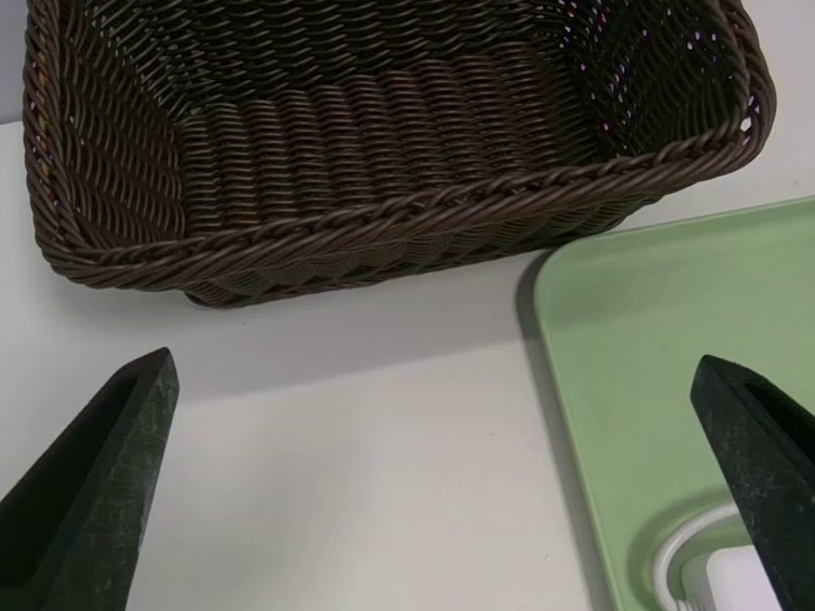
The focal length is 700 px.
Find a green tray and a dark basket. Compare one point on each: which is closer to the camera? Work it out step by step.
Green tray: pixel (787, 288), depth ≈ 34.1 cm
Dark basket: pixel (292, 147), depth ≈ 39.0 cm
Compare the depths: 34.1 < 39.0
Closer to the camera: green tray
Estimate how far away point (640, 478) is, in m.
0.314
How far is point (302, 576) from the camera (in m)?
0.315
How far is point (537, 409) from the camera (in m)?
0.334
